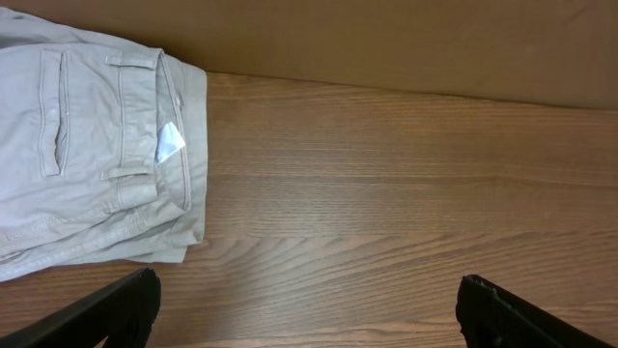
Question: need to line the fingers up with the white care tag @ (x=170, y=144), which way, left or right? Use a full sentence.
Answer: The side of the gripper that the white care tag @ (x=170, y=144) is on is the left.

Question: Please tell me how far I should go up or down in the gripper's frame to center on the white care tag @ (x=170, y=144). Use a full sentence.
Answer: The up/down move of the end effector in its own frame that lines it up with the white care tag @ (x=170, y=144) is 6.6 centimetres down.

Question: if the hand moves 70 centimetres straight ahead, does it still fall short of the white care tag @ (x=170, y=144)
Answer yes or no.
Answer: no

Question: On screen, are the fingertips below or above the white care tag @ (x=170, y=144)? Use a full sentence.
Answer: In the photo, the fingertips are below the white care tag @ (x=170, y=144).

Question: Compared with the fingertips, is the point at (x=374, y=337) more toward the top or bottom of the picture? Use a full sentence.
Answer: The point at (x=374, y=337) is closer to the bottom edge than the fingertips.

